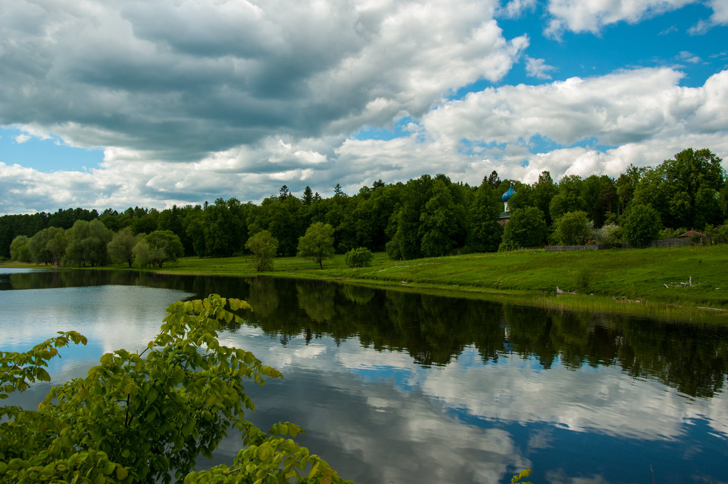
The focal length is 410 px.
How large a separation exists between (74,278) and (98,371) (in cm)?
8249

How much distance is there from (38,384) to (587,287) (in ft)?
152

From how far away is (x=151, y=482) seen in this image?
5.00 meters

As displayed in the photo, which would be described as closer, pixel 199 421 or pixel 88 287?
pixel 199 421

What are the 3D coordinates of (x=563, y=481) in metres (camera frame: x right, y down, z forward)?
(5.10, 6.14, 10.57)

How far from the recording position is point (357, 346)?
23750 mm

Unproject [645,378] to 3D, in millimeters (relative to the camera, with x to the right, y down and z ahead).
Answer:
(12308, 5961, 18094)

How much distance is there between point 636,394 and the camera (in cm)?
1616

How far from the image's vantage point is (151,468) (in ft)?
16.7

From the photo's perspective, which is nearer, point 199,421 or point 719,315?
point 199,421

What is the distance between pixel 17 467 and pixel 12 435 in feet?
2.60

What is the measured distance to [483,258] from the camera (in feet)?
234

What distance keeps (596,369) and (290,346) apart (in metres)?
15.5

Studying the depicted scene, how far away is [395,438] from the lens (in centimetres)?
1242

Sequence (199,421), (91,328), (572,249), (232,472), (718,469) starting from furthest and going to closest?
(572,249) → (91,328) → (718,469) → (199,421) → (232,472)

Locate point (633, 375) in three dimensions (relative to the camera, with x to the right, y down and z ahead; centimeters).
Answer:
(1205, 596, 1852)

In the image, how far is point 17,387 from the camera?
485cm

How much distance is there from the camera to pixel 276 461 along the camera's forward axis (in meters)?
3.55

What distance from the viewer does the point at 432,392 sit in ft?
52.9

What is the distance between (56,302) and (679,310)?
181 feet

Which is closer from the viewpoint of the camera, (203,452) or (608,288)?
(203,452)

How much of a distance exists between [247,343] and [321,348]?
444 centimetres

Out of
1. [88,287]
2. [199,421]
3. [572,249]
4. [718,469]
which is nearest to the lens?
[199,421]
